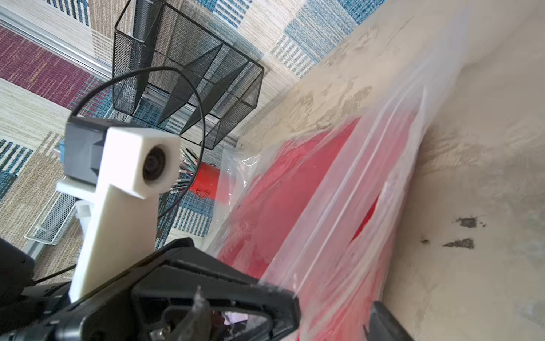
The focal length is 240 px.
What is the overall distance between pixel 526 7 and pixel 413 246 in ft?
0.813

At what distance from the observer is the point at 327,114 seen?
1.533 feet

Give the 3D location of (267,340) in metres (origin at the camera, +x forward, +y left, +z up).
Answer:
(0.136, 0.003, -0.089)

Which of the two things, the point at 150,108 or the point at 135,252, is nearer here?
the point at 135,252

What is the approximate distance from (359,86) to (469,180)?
253mm

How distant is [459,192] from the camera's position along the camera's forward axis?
0.210 metres

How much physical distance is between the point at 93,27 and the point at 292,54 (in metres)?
0.558

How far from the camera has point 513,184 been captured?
0.587 feet

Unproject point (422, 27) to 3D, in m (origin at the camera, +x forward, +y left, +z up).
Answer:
(0.339, -0.217, 0.191)

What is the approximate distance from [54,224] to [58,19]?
1.698 ft

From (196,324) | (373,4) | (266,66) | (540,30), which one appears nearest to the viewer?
(196,324)

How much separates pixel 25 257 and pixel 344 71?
0.488m

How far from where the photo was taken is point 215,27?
0.621 m

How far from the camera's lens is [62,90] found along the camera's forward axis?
2.610ft

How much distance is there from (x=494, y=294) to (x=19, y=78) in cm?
109.8

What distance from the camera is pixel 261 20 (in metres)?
0.569

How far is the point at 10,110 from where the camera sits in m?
0.724

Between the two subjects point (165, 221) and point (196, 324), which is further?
point (165, 221)

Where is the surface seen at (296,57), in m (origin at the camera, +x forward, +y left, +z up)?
(0.620, -0.063, 0.267)

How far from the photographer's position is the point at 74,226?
729mm

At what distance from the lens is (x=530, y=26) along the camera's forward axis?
21.7cm

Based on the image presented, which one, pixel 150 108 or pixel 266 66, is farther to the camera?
pixel 150 108

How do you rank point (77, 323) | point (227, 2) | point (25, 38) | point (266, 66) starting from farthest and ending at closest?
point (25, 38) > point (266, 66) > point (227, 2) > point (77, 323)
